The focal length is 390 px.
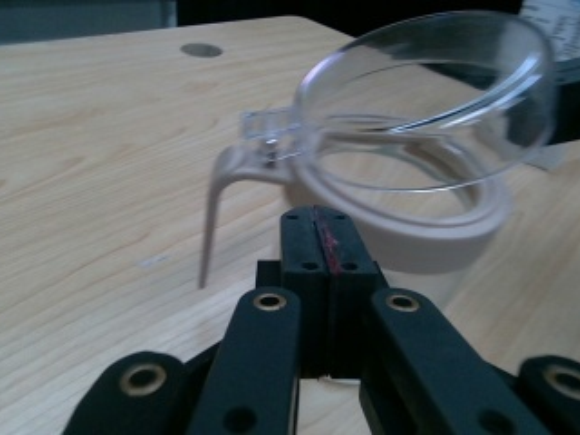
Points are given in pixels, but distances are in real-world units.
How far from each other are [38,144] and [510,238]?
0.34 metres

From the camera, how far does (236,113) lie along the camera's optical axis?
356 mm

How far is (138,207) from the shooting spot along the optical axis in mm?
240

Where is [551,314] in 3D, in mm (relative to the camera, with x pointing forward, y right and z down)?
(228, 148, 55)

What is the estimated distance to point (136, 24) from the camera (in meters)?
1.53

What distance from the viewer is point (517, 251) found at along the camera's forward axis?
266 millimetres

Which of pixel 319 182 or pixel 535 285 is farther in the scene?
pixel 535 285

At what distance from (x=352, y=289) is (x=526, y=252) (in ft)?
0.82

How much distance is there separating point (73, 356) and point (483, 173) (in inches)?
7.14

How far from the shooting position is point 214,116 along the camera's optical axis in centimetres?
34.3

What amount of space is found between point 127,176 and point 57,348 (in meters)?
0.13

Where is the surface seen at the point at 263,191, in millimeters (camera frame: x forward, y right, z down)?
(273, -19, -18)

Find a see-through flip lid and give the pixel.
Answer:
(425, 89)

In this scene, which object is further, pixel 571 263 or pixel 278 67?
pixel 278 67

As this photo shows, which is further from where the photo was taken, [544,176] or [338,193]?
[544,176]

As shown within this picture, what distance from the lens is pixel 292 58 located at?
48.6 cm

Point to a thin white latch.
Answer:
[214,212]

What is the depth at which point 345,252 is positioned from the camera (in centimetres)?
7.2

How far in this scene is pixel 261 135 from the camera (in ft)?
0.42
